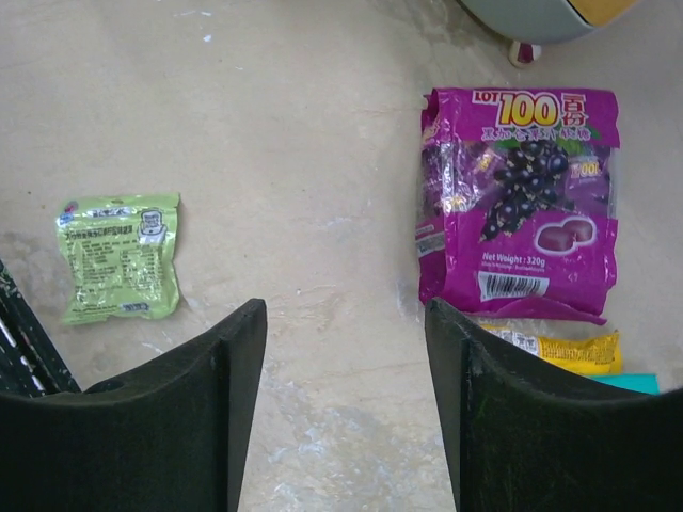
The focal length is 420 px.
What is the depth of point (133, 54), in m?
0.342
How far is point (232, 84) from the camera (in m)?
0.342
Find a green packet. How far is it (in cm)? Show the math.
Position in the image: (117, 240)
Opposite edges: (117, 197), (122, 315)
Size in the image = √((122 − 117)² + (315 − 197)²) = 118 px
Real size ≈ 9.1 cm
Depth = focal length × real size / size in the image = 420 × 9.1 / 118 = 32.4 cm
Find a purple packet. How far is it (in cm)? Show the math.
Position in the image: (515, 237)
Opposite edges: (515, 316), (520, 90)
Size in the image = √((520 − 515)² + (316 − 90)²) = 226 px
Real size ≈ 16.0 cm
Depth = focal length × real size / size in the image = 420 × 16.0 / 226 = 29.7 cm
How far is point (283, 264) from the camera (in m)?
0.329
